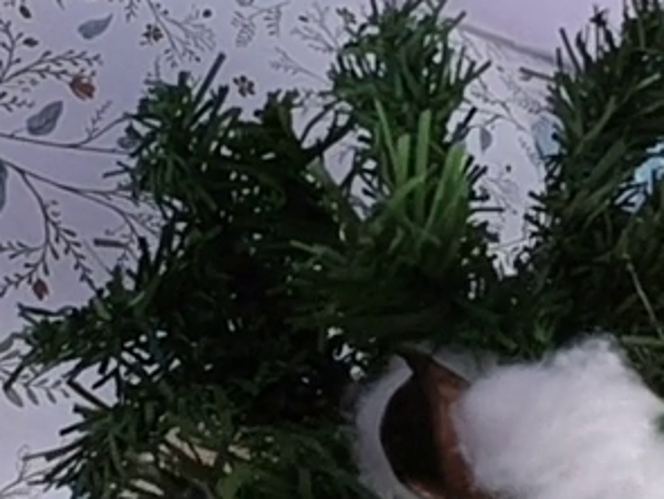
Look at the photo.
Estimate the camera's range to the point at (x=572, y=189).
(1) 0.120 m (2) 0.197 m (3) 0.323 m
2
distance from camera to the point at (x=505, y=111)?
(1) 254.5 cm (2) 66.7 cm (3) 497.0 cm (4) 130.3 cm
2
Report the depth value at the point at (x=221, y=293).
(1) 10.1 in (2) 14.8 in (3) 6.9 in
3
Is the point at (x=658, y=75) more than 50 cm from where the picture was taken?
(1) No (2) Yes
1
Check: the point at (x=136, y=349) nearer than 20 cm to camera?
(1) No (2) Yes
2
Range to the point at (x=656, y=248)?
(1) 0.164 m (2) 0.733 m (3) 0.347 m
1
